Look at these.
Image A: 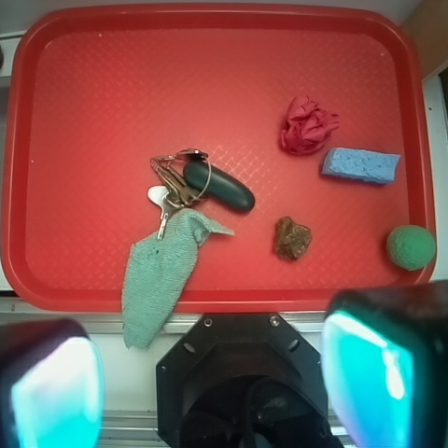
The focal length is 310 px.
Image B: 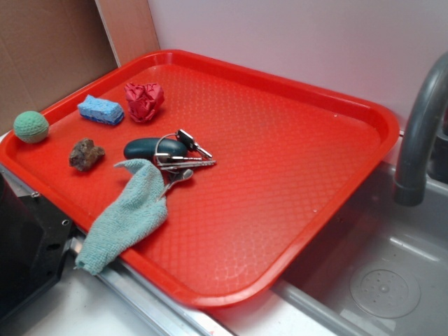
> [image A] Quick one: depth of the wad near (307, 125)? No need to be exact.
About 0.28 m.
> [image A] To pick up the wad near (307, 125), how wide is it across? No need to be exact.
About 0.05 m across.
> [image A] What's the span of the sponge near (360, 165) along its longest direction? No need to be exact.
I'd guess 0.07 m.
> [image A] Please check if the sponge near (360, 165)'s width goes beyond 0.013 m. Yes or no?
yes
